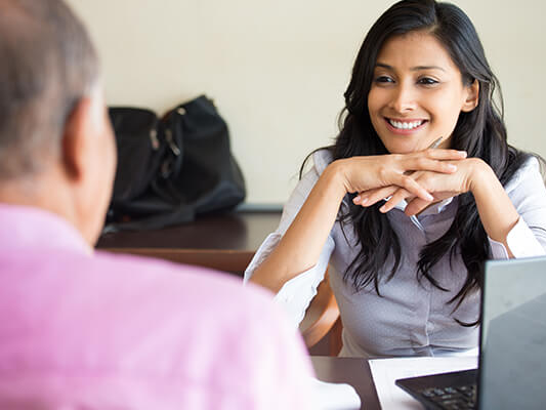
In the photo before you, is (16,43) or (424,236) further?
(424,236)

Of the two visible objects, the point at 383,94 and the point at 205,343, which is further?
the point at 383,94

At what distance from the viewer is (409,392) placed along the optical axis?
88 cm

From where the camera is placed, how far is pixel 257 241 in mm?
2168

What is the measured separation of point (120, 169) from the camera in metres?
2.38

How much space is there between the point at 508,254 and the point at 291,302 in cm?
42

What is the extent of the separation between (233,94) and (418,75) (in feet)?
4.44

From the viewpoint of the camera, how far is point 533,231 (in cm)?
122

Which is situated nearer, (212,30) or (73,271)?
(73,271)

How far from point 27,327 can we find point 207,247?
5.68 ft

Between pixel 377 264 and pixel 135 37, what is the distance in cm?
171

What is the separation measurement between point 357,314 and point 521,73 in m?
1.53

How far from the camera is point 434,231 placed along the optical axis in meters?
1.31

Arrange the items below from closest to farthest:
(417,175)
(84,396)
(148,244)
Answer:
(84,396) → (417,175) → (148,244)

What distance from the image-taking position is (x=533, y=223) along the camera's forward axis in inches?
48.4

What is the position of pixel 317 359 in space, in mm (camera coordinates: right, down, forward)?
(77, 269, 1057)

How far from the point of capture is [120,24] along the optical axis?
8.38 feet

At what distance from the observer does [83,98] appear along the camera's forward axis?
43 centimetres

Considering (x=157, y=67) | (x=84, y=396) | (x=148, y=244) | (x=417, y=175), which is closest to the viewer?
(x=84, y=396)

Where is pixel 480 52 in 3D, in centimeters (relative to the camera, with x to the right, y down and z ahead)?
(46, -33, 133)

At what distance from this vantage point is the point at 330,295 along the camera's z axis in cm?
154

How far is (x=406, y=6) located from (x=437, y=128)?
0.89 feet

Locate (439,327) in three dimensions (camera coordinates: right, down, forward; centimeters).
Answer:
(34, 25, 124)
